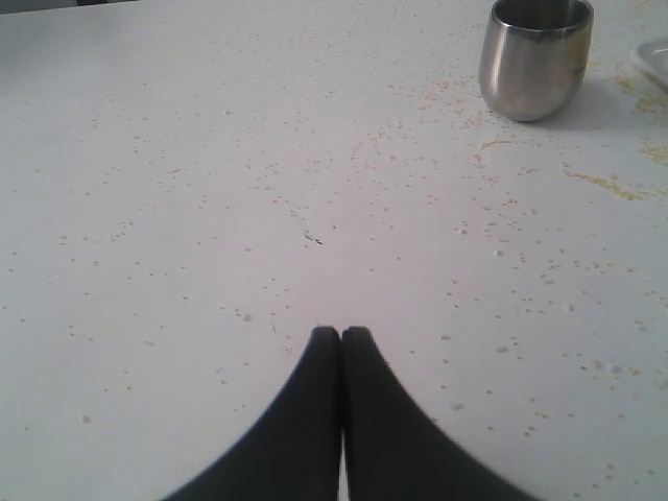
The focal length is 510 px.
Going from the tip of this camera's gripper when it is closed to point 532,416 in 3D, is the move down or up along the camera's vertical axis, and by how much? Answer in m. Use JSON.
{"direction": "down", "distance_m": 0.055}

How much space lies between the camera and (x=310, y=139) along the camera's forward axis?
411 millimetres

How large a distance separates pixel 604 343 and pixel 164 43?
522 millimetres

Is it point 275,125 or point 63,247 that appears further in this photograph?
point 275,125

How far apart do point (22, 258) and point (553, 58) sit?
380mm

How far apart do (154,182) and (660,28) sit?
1.541ft

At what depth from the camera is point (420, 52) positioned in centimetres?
49.5

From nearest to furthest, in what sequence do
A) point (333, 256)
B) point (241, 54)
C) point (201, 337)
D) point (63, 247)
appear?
1. point (201, 337)
2. point (333, 256)
3. point (63, 247)
4. point (241, 54)

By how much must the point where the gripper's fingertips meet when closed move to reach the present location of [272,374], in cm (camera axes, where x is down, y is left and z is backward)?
(4.4, 3.3, -14.5)

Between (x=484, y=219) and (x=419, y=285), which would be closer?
(x=419, y=285)

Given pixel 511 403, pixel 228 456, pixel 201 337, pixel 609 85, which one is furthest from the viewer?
pixel 609 85

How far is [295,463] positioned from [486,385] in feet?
0.67

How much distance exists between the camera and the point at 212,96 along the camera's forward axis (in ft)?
1.57

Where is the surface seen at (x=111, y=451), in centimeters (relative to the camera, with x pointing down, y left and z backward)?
(10.5, 10.4, -24.4)

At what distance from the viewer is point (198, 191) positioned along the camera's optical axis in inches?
14.86

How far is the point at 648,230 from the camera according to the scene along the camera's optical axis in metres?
0.31

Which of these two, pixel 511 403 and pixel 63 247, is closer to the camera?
pixel 511 403

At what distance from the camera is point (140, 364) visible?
0.907 feet

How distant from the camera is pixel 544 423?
0.23m

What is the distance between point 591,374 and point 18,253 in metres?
0.35

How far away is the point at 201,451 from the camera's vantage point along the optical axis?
0.24 meters

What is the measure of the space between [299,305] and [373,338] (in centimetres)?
4.8

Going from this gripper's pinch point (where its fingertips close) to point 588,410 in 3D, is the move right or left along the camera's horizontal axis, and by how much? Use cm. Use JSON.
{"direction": "right", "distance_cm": 11.5}

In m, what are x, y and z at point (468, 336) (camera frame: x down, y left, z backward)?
(0.057, -0.071, -0.270)

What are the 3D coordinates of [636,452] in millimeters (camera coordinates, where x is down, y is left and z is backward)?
(96, -130, -222)

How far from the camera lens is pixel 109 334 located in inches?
11.51

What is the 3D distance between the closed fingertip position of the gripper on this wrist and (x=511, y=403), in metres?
0.16
